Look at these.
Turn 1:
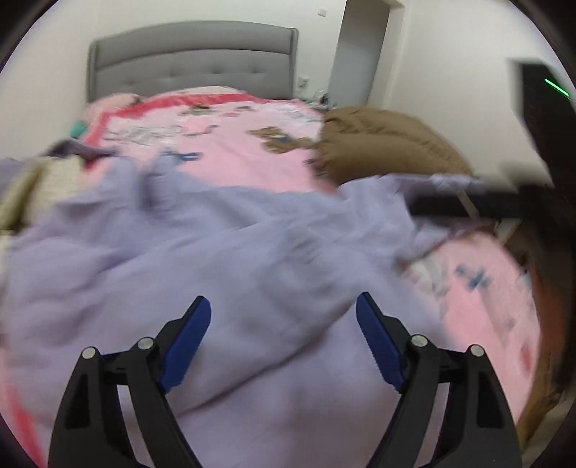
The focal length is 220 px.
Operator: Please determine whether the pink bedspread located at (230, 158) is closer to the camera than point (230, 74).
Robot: Yes.
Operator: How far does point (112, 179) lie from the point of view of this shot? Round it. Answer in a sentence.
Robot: That's 22 centimeters.
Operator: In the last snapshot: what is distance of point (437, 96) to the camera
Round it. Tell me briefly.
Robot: 151 centimeters or so.
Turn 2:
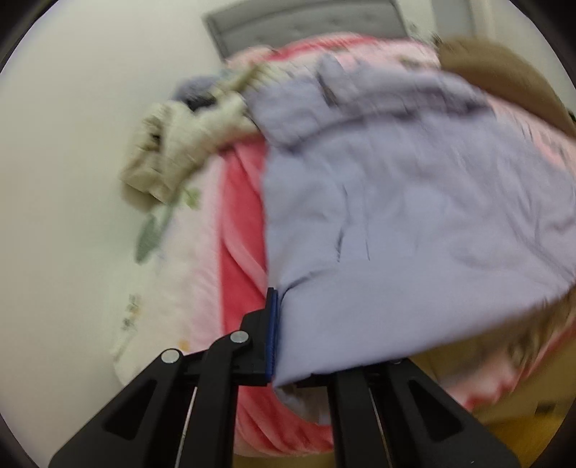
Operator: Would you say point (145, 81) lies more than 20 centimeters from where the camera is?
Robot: Yes.
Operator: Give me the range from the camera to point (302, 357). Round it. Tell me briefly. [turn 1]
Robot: Estimated at 18 centimeters.
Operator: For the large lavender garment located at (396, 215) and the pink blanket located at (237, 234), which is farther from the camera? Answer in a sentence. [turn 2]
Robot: The pink blanket is the more distant one.
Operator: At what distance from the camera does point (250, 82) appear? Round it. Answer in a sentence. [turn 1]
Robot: That's 124 centimeters.
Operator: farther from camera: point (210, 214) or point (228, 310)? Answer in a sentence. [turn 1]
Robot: My answer is point (210, 214).
